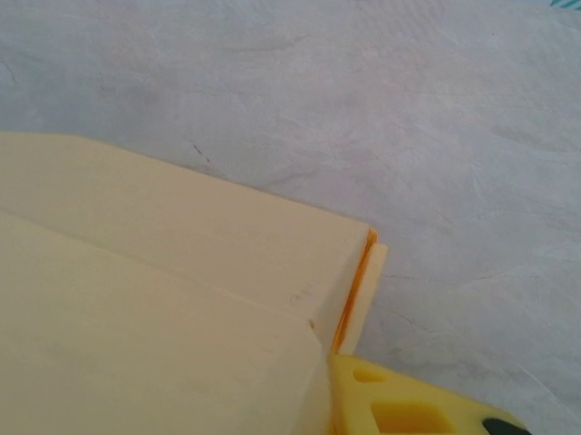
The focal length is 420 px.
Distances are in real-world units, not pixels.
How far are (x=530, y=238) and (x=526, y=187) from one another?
0.117 feet

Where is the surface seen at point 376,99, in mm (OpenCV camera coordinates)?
(56, -77, 274)

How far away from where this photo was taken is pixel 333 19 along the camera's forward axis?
0.337 meters

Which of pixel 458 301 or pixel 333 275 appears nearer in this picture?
pixel 333 275

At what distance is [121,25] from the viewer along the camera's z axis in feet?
1.082

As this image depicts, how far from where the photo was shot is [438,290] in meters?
0.189

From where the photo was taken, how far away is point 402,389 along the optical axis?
72mm

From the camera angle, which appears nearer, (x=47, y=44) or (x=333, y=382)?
(x=333, y=382)

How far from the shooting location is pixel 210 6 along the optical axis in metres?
0.350

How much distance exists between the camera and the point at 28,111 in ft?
0.870

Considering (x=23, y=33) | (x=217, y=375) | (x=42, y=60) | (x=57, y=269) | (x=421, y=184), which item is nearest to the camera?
(x=217, y=375)

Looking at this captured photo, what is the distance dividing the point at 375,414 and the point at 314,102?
0.230 meters

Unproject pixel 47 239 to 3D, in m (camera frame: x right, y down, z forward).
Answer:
(-0.058, 0.005, 0.101)

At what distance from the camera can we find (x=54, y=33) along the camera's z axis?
32.2 cm

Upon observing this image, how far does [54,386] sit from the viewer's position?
0.212 feet

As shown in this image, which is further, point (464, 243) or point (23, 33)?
point (23, 33)

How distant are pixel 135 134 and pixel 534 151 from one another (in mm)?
238

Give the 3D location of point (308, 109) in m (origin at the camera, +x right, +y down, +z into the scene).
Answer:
(0.012, -0.069, 0.268)

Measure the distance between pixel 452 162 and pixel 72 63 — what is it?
0.871 feet

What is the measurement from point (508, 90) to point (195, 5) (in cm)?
25.5

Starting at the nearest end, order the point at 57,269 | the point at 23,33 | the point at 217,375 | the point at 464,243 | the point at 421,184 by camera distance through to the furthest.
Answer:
1. the point at 217,375
2. the point at 57,269
3. the point at 464,243
4. the point at 421,184
5. the point at 23,33

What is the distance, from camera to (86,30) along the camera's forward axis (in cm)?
32.5

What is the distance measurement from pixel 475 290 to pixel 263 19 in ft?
0.865
